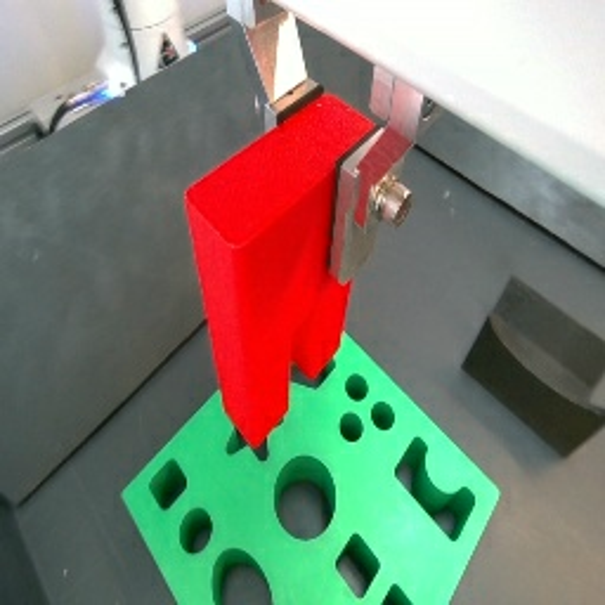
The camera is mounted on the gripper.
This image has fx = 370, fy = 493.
Say the depth of the spot at (447, 402). Roughly is fine.
=> About 405 mm from the camera.
In terms of distance from the camera, does the green board @ (358, 525) exceed the spot at (154, 443)? Write 1 for yes and 0 for no.
=> 0
Tell me how far into the scene the spot at (22, 547) sits, measured from the camera. Roughly is fine.
=> 334 mm.
Can you tell if the spot at (502, 490) is closer to the camera than the spot at (159, 518)? Write 1 for yes and 0 for no.
=> 0
Tell me if the spot at (483, 488) is beyond 770 mm from the camera. Write 1 for yes and 0 for no.
=> 0
